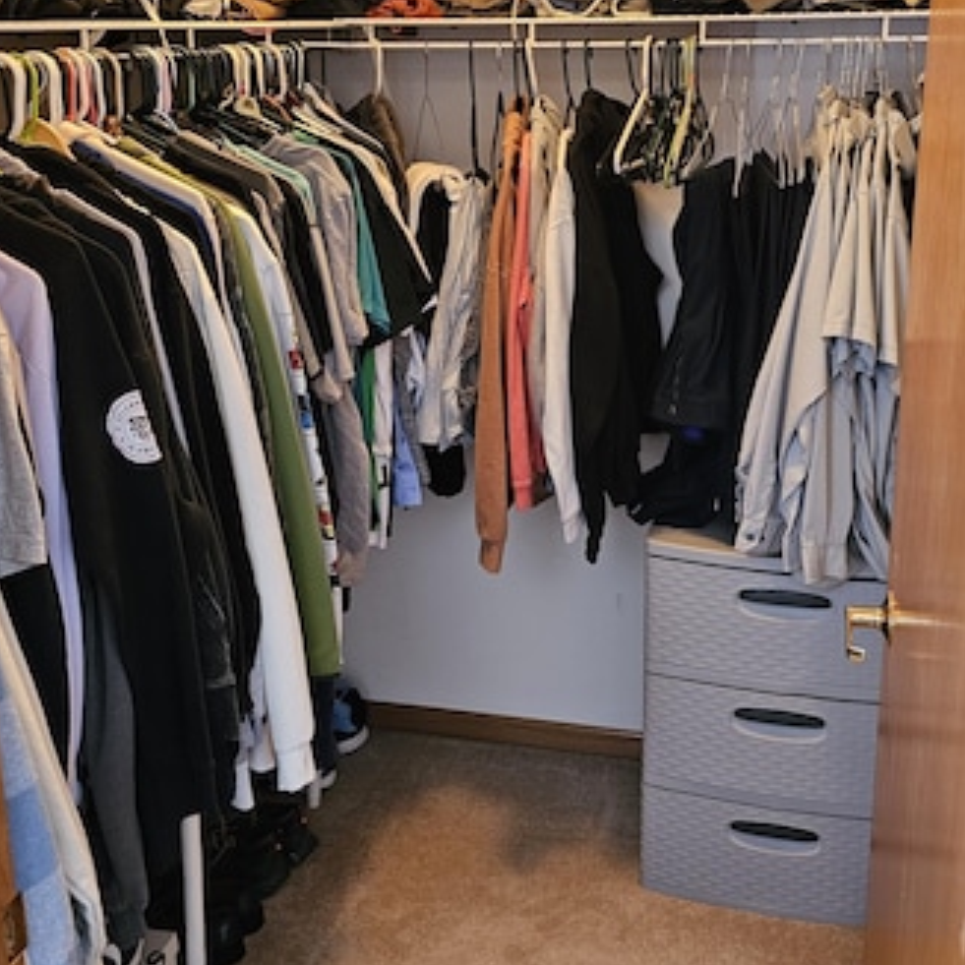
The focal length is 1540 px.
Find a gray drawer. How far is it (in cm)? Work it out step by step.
Position in the image: (759, 748)
Endpoints: (647, 727), (874, 765)
Span in the image = sqrt((874 - 647)^2 + (765 - 727)^2) = 230 px
Physical span: about 41.6 cm
Distance from the camera = focal length * physical span / span in the image = 1540 * 41.6 / 230 = 278.5 cm
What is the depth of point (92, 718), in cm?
182.5
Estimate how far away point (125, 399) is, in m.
1.774
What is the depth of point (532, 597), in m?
3.312
